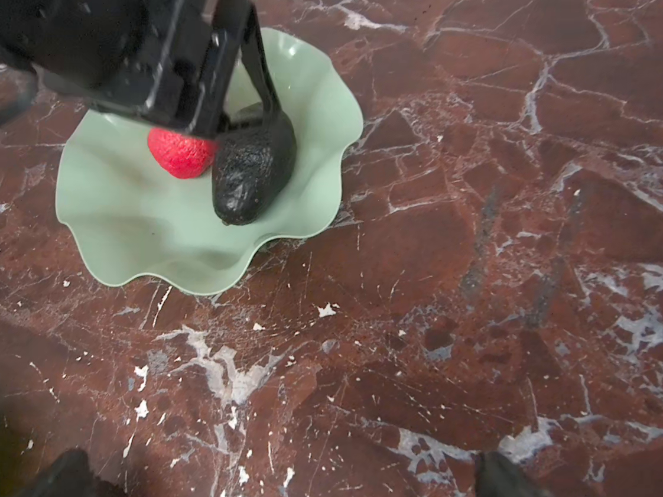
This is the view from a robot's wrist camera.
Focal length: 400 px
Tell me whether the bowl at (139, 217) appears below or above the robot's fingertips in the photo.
In the photo, the bowl at (139, 217) is above the robot's fingertips.

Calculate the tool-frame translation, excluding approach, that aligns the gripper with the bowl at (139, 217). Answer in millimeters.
Move 111 mm left and 46 mm down.

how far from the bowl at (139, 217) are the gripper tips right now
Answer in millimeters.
272 mm in a straight line.

